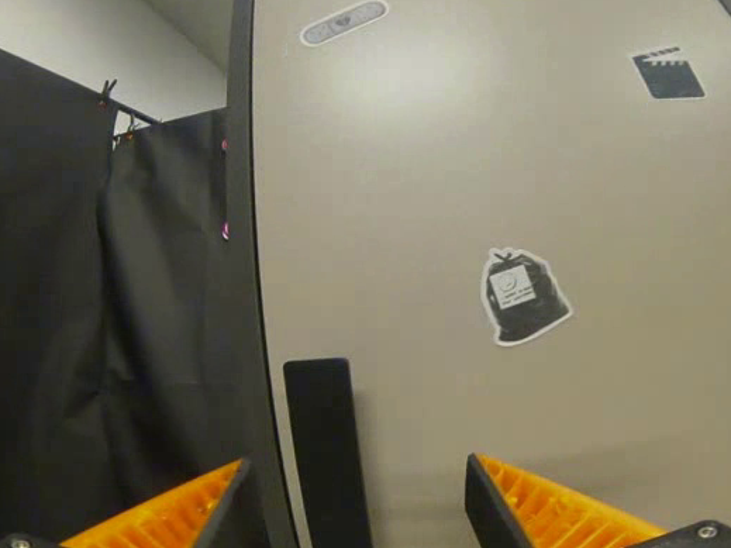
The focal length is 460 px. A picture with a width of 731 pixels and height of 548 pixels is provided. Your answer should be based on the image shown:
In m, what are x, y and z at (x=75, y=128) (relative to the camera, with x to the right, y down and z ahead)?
(-0.848, -0.483, 1.094)

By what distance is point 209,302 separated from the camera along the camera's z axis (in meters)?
1.056

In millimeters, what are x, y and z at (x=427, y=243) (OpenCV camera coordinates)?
(29, -17, 215)

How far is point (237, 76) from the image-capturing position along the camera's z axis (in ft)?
0.822

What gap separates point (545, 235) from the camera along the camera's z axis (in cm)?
20.5

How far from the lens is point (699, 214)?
0.627ft

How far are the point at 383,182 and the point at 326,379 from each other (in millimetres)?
112

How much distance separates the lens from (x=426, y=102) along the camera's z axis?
22.7cm

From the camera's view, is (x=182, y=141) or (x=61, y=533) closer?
(x=61, y=533)

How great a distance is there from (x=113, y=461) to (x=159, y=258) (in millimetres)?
597

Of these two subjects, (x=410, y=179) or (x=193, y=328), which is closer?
(x=410, y=179)

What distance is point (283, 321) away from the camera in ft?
0.721

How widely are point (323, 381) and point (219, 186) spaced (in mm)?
1139

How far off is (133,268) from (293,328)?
1.003m

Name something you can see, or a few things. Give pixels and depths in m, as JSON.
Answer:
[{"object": "dark handle", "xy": [327, 471], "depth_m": 0.196}, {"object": "tall pale cabinet door", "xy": [538, 306], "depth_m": 0.201}]

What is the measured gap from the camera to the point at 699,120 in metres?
0.197

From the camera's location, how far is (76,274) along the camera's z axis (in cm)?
100.6

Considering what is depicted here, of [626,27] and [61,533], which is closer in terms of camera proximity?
[626,27]
